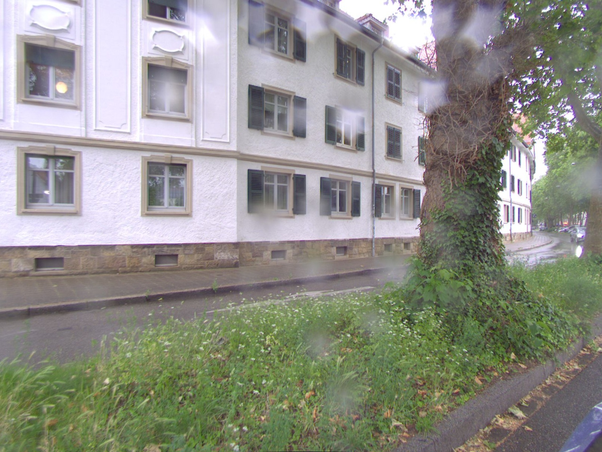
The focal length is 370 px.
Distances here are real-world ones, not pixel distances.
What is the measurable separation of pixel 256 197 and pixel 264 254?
1996mm

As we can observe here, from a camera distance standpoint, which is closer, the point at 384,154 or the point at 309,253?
the point at 309,253

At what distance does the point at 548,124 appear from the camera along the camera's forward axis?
18.9 meters

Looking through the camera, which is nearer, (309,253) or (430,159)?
(430,159)

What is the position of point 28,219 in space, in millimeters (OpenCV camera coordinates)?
(-7601, -172, 10544)

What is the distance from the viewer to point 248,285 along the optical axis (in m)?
9.87

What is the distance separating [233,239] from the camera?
12.8m

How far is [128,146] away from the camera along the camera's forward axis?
11456 millimetres

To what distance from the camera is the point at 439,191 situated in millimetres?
4908

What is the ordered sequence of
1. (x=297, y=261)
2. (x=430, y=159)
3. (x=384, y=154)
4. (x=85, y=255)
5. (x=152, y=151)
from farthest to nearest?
(x=384, y=154)
(x=297, y=261)
(x=152, y=151)
(x=85, y=255)
(x=430, y=159)

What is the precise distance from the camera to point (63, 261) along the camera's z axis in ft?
35.7

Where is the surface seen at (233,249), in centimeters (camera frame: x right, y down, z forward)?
(-228, 75, 1274)

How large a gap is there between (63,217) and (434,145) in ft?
34.5

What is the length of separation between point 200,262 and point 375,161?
31.9ft

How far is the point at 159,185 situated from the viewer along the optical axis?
40.8ft

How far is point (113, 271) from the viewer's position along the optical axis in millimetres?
11284

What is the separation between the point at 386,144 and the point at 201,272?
11273 mm

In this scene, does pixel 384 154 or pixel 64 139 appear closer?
pixel 64 139

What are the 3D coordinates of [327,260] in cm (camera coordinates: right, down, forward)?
(109, 135, 1543)

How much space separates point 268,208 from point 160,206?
3.89m

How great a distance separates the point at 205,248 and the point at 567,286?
9795mm

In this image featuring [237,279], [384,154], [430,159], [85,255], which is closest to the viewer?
[430,159]

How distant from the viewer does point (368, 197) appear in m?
17.5
